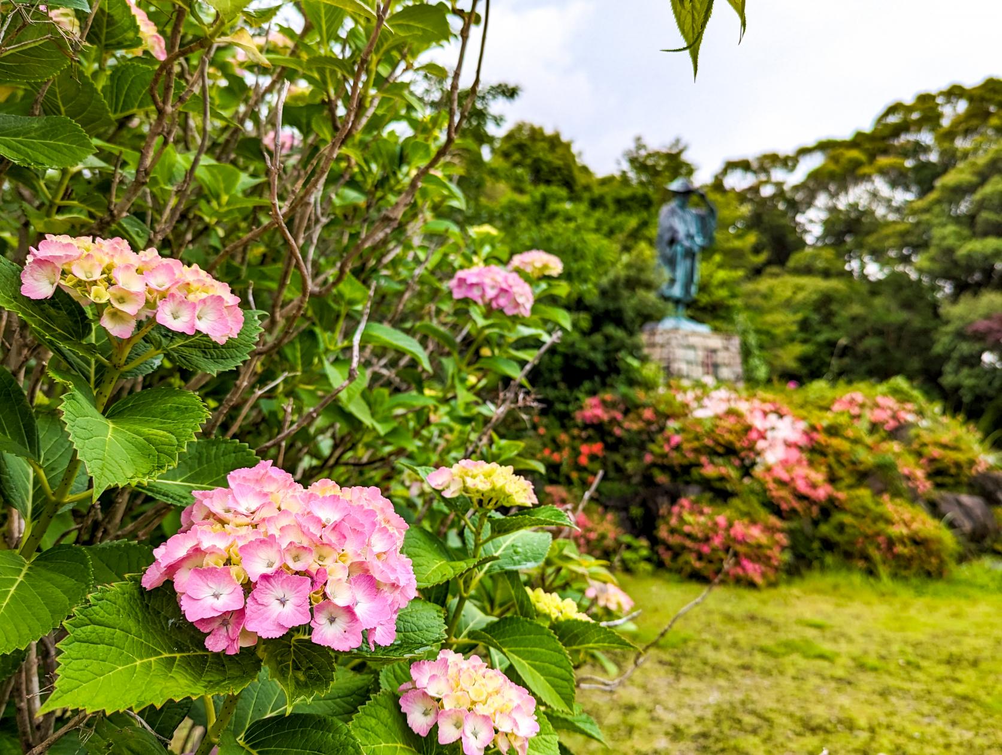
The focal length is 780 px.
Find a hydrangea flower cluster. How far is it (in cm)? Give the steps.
Location: (287, 562)
Edges: (154, 556), (413, 569)
Span in the image = sqrt((413 - 154)^2 + (569 - 556)^2) = 259 px
Actual span: about 16.6 cm
Depth = focal length * actual span / span in the image = 780 * 16.6 / 259 = 50.0 cm
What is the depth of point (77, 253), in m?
0.523
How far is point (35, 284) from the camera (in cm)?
52.0
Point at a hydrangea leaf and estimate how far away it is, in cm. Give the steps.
Location: (140, 655)
Edges: (60, 649), (259, 659)
Span in the image = sqrt((259 - 60)^2 + (659 - 649)^2) = 199 px
Actual span: about 12.4 cm
Depth = focal length * actual span / span in the image = 780 * 12.4 / 199 = 48.6 cm
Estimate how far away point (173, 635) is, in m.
0.499
